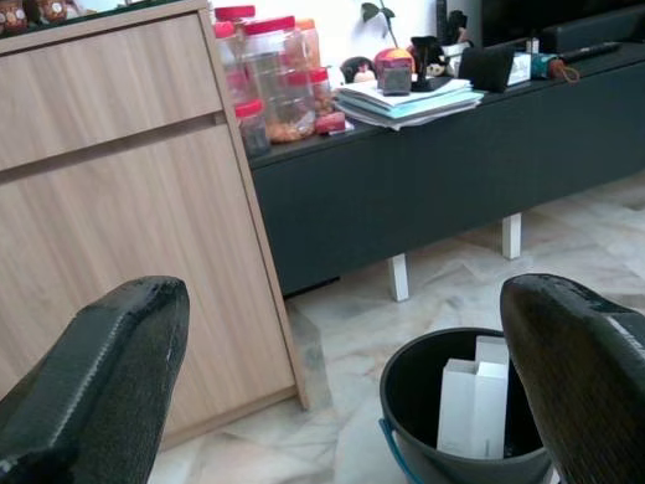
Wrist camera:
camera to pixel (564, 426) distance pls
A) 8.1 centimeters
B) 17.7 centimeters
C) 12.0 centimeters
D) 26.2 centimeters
A
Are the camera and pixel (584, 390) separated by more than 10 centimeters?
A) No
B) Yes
A
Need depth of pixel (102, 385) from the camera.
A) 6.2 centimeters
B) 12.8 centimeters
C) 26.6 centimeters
A
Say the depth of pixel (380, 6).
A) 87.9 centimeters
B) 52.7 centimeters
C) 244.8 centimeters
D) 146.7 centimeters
D
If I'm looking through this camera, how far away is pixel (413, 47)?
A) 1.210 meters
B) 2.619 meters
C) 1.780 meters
A
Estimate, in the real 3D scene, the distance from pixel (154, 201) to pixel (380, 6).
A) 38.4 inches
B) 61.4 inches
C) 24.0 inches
A
